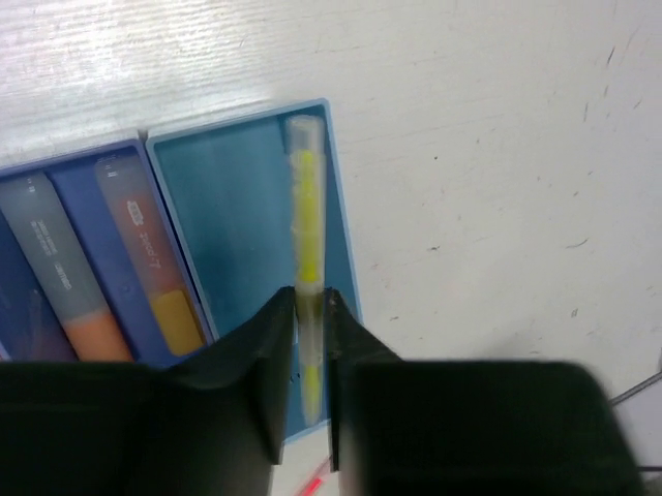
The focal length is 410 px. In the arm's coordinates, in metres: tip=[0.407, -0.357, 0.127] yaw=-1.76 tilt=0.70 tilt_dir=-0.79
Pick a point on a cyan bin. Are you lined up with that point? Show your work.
Cyan bin: pixel (229, 226)
Going straight down, the gripper lands at: (308, 297)
Offset right in the image ≈ -0.005 m
Offset up in the image ≈ 0.001 m
Image right, in the arm's axes = (cos(yaw), sin(yaw)) = (cos(-1.76), sin(-1.76)) = (-0.188, -0.982)
Image up, in the arm's axes = (-sin(yaw), cos(yaw)) = (0.982, -0.188)
Move = offset right × image right + offset up × image up = -0.005 × (-0.188, -0.982) + 0.001 × (0.982, -0.188) = (0.002, 0.005) m
New position = tip + move = (0.407, -0.357) + (0.002, 0.005) = (0.409, -0.352) m
Distance to move = √(0.002² + 0.005²) = 0.005 m
Lined up (within 0.02 m)? 0.005 < 0.02, so yes
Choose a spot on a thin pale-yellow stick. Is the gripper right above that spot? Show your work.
Thin pale-yellow stick: pixel (305, 195)
Going straight down, the gripper lands at: (308, 297)
Offset right in the image ≈ 0.001 m
Offset up in the image ≈ 0.037 m
Image right, in the arm's axes = (cos(yaw), sin(yaw)) = (cos(-1.76), sin(-1.76)) = (-0.188, -0.982)
Image up, in the arm's axes = (-sin(yaw), cos(yaw)) = (0.982, -0.188)
Move = offset right × image right + offset up × image up = 0.001 × (-0.188, -0.982) + 0.037 × (0.982, -0.188) = (0.036, -0.008) m
New position = tip + move = (0.407, -0.357) + (0.036, -0.008) = (0.443, -0.365) m
Distance to move = √(0.036² + (-0.008)²) = 0.037 m
Lined up (within 0.02 m)? 0.037 ≥ 0.02, so no
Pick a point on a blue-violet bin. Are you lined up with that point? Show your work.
Blue-violet bin: pixel (74, 185)
Going straight down, the gripper lands at: (308, 297)
Offset right in the image ≈ -0.080 m
Offset up in the image ≈ 0.031 m
Image right, in the arm's axes = (cos(yaw), sin(yaw)) = (cos(-1.76), sin(-1.76)) = (-0.188, -0.982)
Image up, in the arm's axes = (-sin(yaw), cos(yaw)) = (0.982, -0.188)
Move = offset right × image right + offset up × image up = -0.080 × (-0.188, -0.982) + 0.031 × (0.982, -0.188) = (0.045, 0.073) m
New position = tip + move = (0.407, -0.357) + (0.045, 0.073) = (0.452, -0.284) m
Distance to move = √(0.045² + 0.073²) = 0.086 m
Lined up (within 0.02 m)? 0.086 ≥ 0.02, so no
